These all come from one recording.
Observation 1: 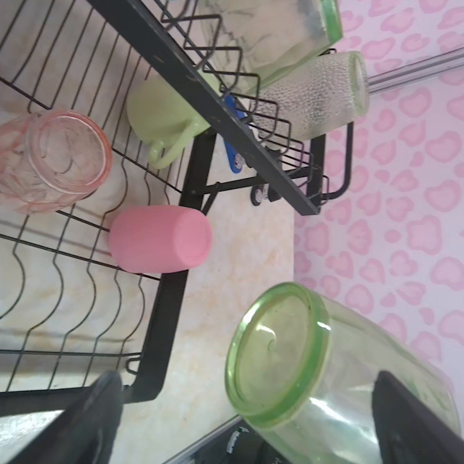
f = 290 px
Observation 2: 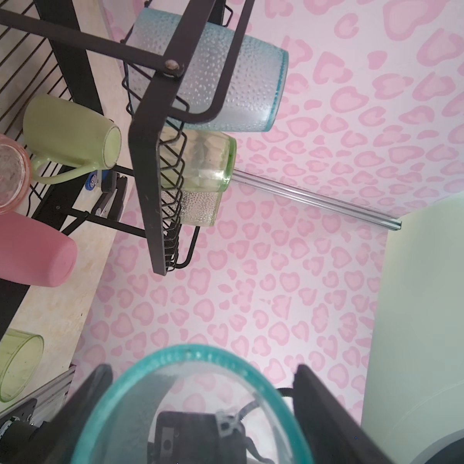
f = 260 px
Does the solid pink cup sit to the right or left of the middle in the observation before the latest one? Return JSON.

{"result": "left"}

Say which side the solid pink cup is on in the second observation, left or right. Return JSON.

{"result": "left"}

